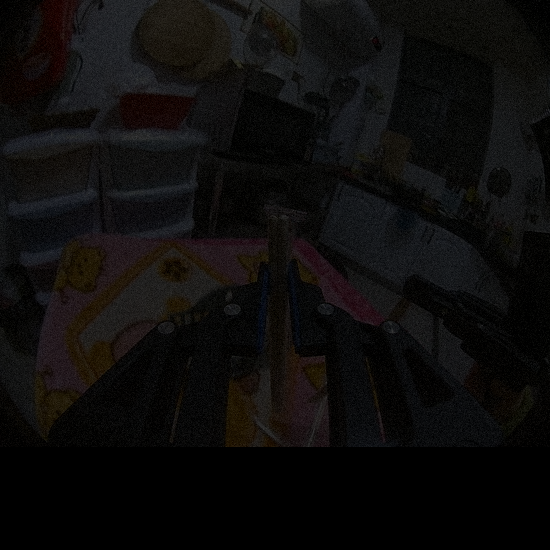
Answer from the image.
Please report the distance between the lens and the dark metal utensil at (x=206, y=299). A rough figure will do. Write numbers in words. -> Two hundred fifty-four millimetres.
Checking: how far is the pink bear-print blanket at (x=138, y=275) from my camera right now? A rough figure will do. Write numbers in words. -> Four hundred twelve millimetres.
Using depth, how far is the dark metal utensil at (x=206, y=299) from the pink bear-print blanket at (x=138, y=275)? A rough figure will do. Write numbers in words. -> Two hundred eighty-three millimetres.
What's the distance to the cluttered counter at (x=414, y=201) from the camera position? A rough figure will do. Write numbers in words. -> One thousand three hundred twenty-eight millimetres.
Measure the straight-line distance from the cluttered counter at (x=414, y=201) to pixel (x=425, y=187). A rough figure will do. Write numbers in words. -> Five hundred fifty-six millimetres.
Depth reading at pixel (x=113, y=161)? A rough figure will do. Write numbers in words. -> Four hundred sixty-three millimetres.
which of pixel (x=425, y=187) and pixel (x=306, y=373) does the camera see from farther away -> Pixel (x=425, y=187).
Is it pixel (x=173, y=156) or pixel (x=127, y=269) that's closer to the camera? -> Pixel (x=127, y=269).
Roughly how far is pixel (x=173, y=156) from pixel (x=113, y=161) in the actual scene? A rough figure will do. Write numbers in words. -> One hundred ninety-three millimetres.
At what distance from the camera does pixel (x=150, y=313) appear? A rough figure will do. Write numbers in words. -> Three hundred thirty-six millimetres.
